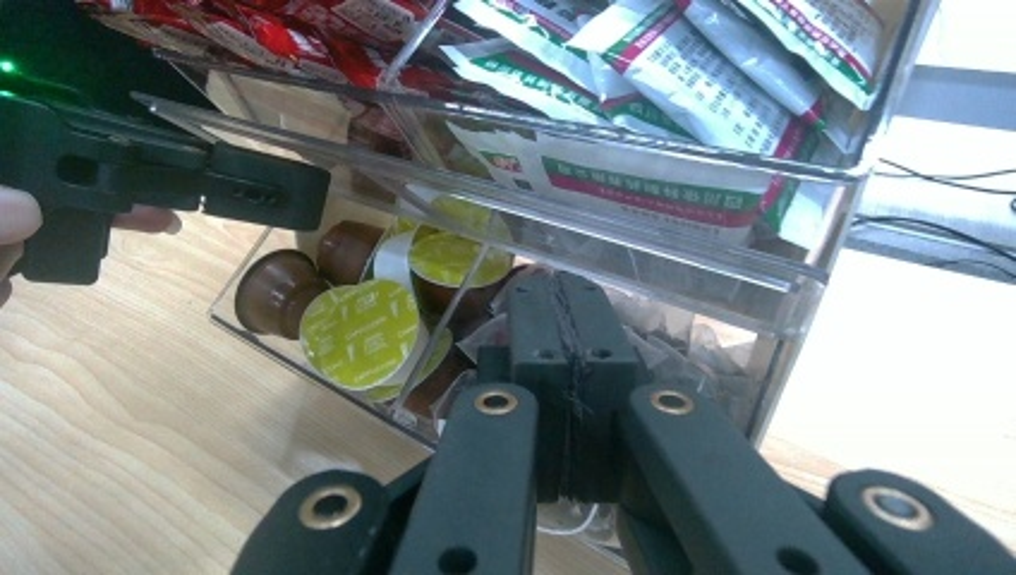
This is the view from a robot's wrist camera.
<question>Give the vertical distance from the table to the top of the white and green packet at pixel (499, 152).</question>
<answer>about 0.191m</answer>
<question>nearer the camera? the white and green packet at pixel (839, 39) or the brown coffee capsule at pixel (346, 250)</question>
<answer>the white and green packet</answer>
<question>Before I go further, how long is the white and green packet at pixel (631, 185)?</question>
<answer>about 0.067m</answer>
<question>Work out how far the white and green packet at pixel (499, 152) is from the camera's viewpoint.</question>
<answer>about 0.158m</answer>
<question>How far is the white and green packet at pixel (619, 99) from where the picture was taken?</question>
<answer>about 0.144m</answer>
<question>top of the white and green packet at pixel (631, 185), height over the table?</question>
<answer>about 0.192m</answer>
